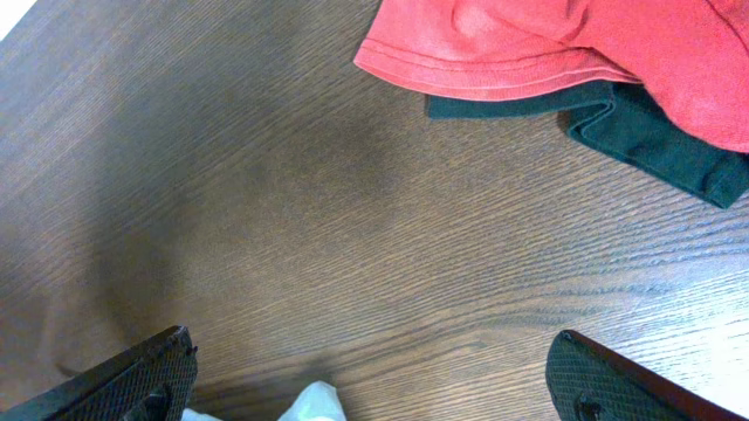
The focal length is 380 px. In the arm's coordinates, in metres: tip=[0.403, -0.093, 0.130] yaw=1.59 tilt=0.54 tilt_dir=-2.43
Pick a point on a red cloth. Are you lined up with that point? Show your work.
Red cloth: pixel (482, 50)
Where the gripper would land: (456, 264)
Error right in the image ≈ 0.014 m
Error up in the image ≈ 0.121 m
Image right, in the arm's axes = (cos(yaw), sin(yaw)) = (cos(1.59), sin(1.59)) = (-0.019, 1.000)
Image up, in the arm's axes = (-sin(yaw), cos(yaw)) = (-1.000, -0.019)
Move = error right * image right + error up * image up = 0.014 * (-0.019, 1.000) + 0.121 * (-1.000, -0.019) = (-0.121, 0.012) m
Target = tip + move = (0.403, -0.093) + (-0.121, 0.012) = (0.282, -0.081) m
Distance to move = sqrt((-0.121)^2 + 0.012^2) = 0.122 m
Lined up (within 0.02 m)? 0.122 >= 0.02, so no
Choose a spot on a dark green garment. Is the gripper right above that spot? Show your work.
Dark green garment: pixel (620, 124)
Where the gripper would land: (456, 264)
Error right in the image ≈ 0.080 m
Error up in the image ≈ 0.076 m
Image right, in the arm's axes = (cos(yaw), sin(yaw)) = (cos(1.59), sin(1.59)) = (-0.019, 1.000)
Image up, in the arm's axes = (-sin(yaw), cos(yaw)) = (-1.000, -0.019)
Move = error right * image right + error up * image up = 0.080 * (-0.019, 1.000) + 0.076 * (-1.000, -0.019) = (-0.078, 0.079) m
Target = tip + move = (0.403, -0.093) + (-0.078, 0.079) = (0.325, -0.014) m
Distance to move = sqrt((-0.078)^2 + 0.079^2) = 0.111 m
Lined up (within 0.02 m)? 0.111 >= 0.02, so no
